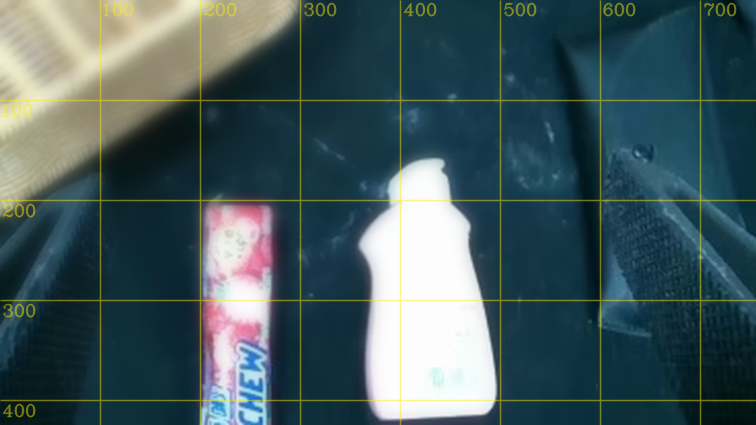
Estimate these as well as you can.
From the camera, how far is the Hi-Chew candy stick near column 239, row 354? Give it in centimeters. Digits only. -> 27.4
